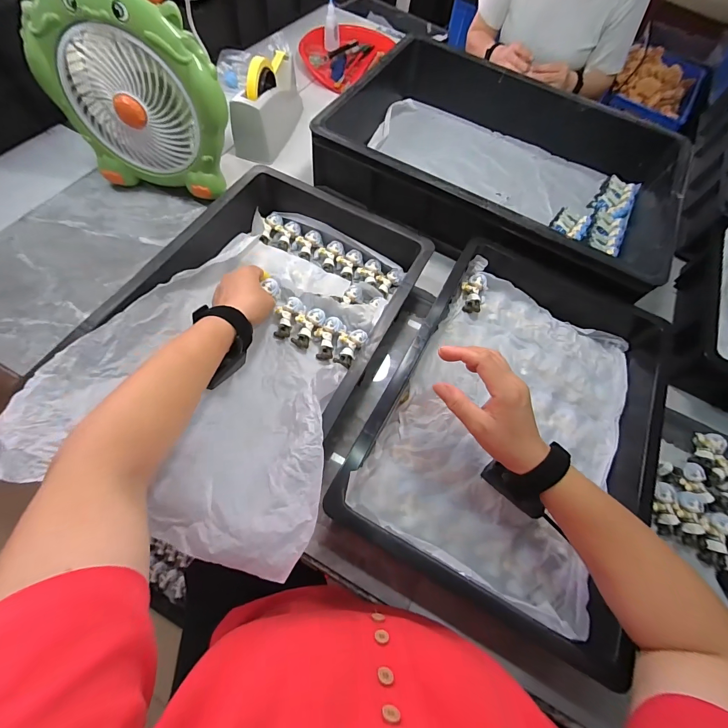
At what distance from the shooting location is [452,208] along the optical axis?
533 millimetres

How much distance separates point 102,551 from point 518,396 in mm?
341

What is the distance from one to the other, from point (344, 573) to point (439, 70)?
3.007ft

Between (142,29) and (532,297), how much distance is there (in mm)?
633

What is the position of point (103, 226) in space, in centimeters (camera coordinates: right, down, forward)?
(-43.8, -23.1, 57.8)

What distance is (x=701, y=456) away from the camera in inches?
17.34

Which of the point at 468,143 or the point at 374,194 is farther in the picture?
the point at 468,143

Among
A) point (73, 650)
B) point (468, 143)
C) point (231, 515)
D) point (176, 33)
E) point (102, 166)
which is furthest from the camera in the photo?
point (468, 143)

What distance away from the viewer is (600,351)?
1.644 ft

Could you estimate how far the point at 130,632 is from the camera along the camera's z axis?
19.3 cm

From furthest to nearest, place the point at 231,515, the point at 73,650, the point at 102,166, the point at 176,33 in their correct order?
the point at 102,166 → the point at 176,33 → the point at 231,515 → the point at 73,650

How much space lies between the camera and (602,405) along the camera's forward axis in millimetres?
458

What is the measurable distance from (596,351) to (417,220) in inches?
13.70

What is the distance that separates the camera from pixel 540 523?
0.392m

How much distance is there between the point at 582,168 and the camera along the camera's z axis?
71.1 cm

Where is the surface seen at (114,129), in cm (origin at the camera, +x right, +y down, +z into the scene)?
(-39.1, -36.6, 53.7)

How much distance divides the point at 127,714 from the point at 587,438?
48.7 cm

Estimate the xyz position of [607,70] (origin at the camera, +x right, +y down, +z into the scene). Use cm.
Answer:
(63.3, -76.5, 89.4)

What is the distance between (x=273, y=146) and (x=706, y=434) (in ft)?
2.701

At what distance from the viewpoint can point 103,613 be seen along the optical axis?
190 mm

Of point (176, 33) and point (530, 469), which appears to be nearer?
point (530, 469)

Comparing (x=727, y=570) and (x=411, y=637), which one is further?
(x=727, y=570)

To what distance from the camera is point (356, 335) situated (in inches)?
19.36
